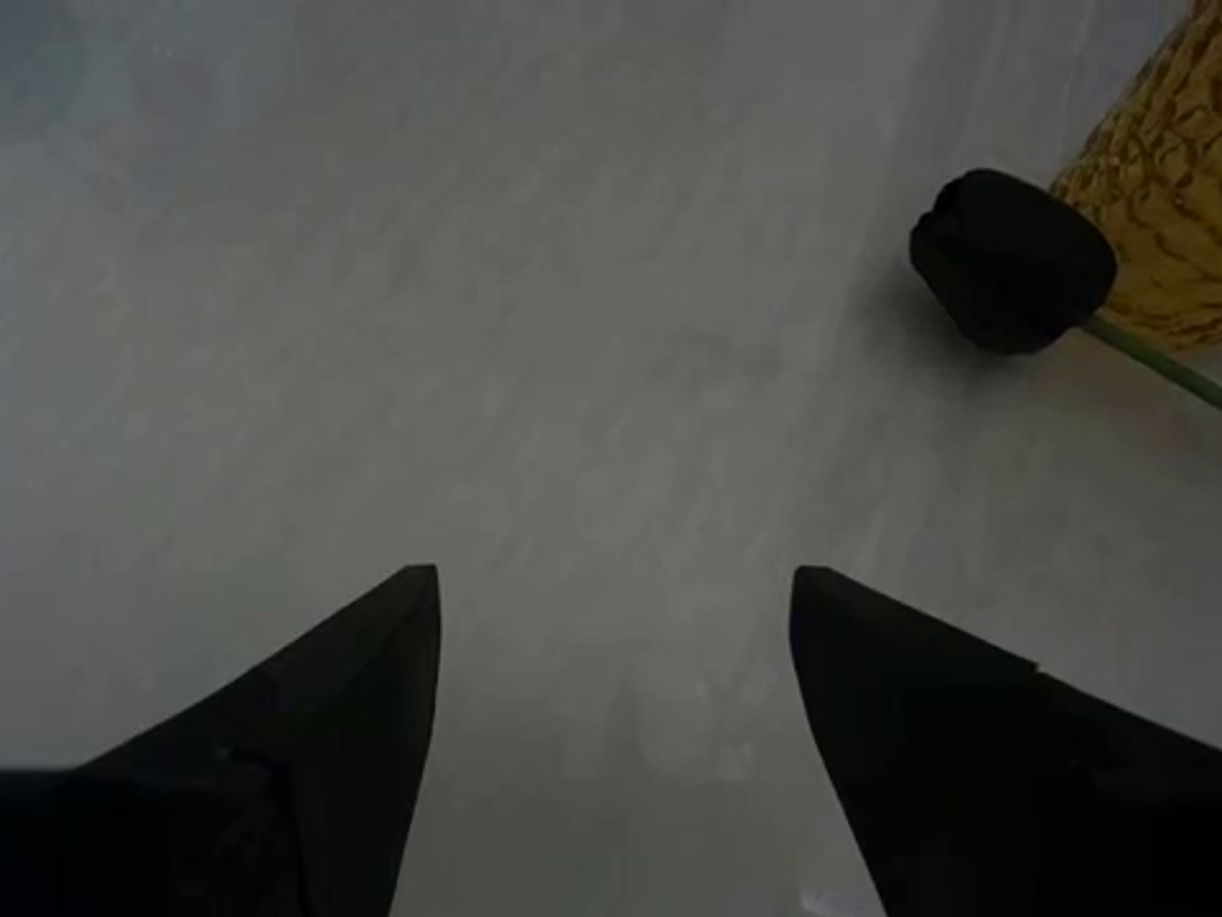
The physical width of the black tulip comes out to 4.3 cm.
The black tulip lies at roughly 18.4 cm from the camera.
